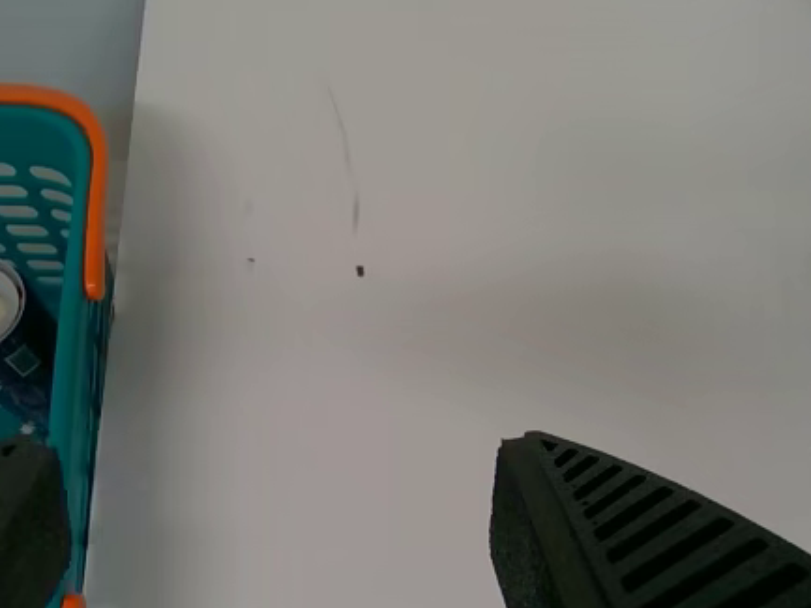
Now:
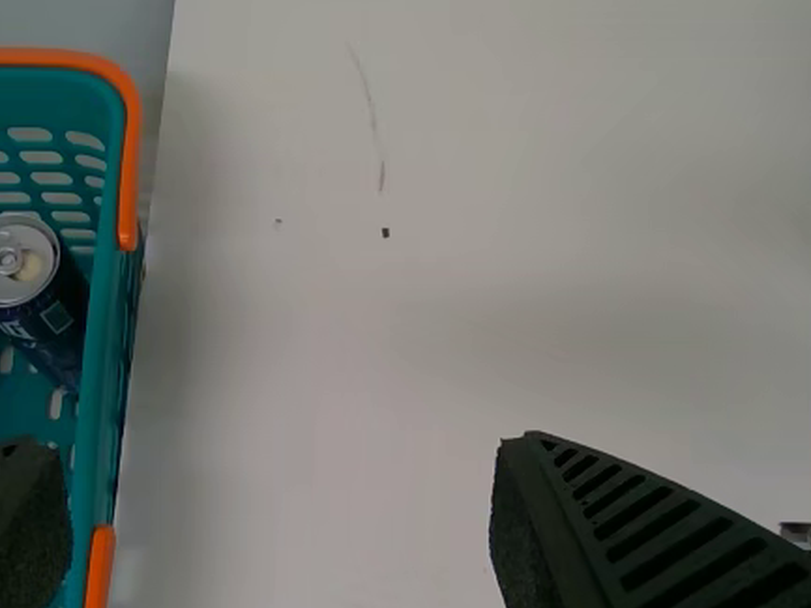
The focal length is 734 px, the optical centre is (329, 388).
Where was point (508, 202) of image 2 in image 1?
[484, 238]
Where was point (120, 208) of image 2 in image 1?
[87, 256]
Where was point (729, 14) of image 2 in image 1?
[701, 44]
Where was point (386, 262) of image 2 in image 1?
[362, 296]
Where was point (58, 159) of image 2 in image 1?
[23, 193]
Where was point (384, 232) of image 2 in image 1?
[359, 271]
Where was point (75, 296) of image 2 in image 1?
[42, 337]
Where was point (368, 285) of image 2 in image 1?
[343, 325]
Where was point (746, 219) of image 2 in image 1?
[720, 254]
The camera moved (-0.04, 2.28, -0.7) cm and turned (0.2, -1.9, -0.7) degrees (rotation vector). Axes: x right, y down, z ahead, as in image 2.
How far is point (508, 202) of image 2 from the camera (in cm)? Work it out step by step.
Same point in image 1: (484, 238)
Lens distortion: small
With the camera's turn undone = (484, 238) rotated by (-0.2, 1.9, 0.7) degrees = (511, 242)
Shift in y = 242 − 202 = 40 px
Pixels from centre = 242 − 388 = -146 px
Depth = (focal length × move down − pixels from centre × move ahead) / shift = (734 × 2.28 − (-146) × (-0.7)) / 40 = (1673.52 − 102.2) / 40 = 1571.32 / 40 = 39.3 cm
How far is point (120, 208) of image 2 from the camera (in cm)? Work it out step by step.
Same point in image 1: (87, 256)
Lens distortion: small
With the camera's turn undone = (87, 256) rotated by (-0.2, 1.9, 0.7) degrees = (115, 257)
Shift in y = 257 − 208 = 49 px
Pixels from centre = 257 − 388 = -131 px
Depth = (focal length × move down − pixels from centre × move ahead) / shift = (734 × 2.28 − (-131) × (-0.7)) / 49 = (1673.52 − 91.7) / 49 = 1581.82 / 49 = 32.3 cm
